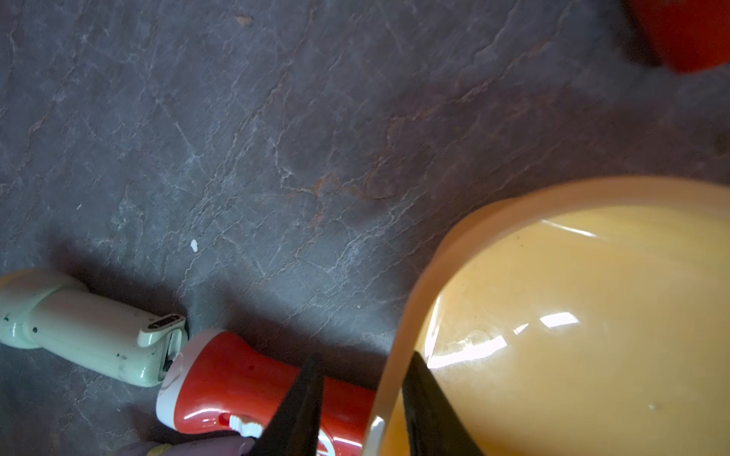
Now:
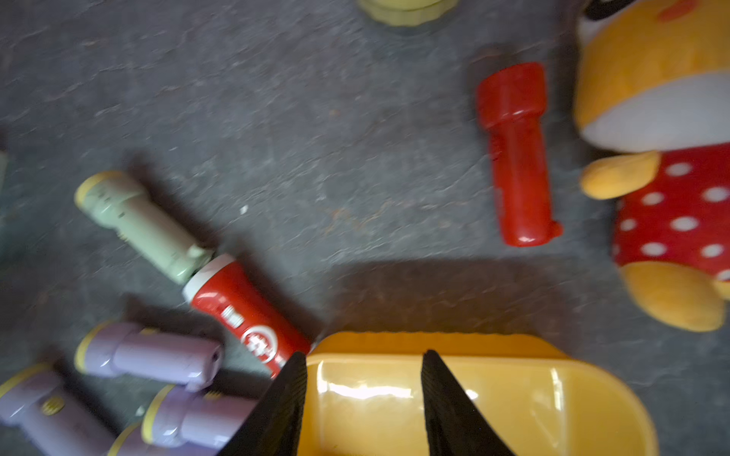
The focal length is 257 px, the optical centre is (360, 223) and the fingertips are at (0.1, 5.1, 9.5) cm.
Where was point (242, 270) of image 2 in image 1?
[233, 335]
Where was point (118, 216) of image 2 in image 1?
[33, 333]
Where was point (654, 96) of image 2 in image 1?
out of view
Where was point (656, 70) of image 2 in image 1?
out of view
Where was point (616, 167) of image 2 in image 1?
out of view
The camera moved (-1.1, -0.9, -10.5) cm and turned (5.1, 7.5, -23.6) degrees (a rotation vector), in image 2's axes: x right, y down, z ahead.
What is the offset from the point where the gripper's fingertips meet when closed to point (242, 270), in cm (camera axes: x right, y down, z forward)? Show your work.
Same point in image 1: (233, 335)
Lens distortion: small
With the camera's turn undone = (233, 335) rotated by (-5.1, -7.5, 23.6) degrees = (138, 298)
Parallax in x = 138 - 242 = -104 px
Pixels from centre = 138 - 360 = -222 px
Depth = (focal length * move right - pixels from centre * move ahead) / parallax = (257 * (-1.1) - (-222) * (-10.5)) / (-104) = (-282.7 - 2331) / (-104) = -2613.7 / (-104) = 25.1 cm
Right of the camera ~ -11.6 cm
Down from the camera ~ 4.3 cm
Offset = (right, down, depth) - fingertips = (-11.6, 4.3, 25.1) - (0.1, 5.1, 9.5) = (-11.7, -0.8, 15.6) cm
Between the fingers? no
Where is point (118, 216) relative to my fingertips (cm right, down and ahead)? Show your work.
Same point in image 1: (33, 333)
Lens distortion: small
With the camera's turn undone = (33, 333) rotated by (-5.1, -7.5, 23.6) degrees = (-111, 202)
Parallax in x = -111 - 118 = -229 px
Pixels from centre = -111 - 360 = -471 px
Depth = (focal length * move right - pixels from centre * move ahead) / parallax = (257 * (-1.1) - (-471) * (-10.5)) / (-229) = (-282.7 - 4945.5) / (-229) = -5228.2 / (-229) = 22.8 cm
Right of the camera ~ -21.6 cm
Down from the camera ~ -0.5 cm
Offset = (right, down, depth) - fingertips = (-21.6, -0.5, 22.8) - (0.1, 5.1, 9.5) = (-21.7, -5.6, 13.3) cm
Between the fingers? no
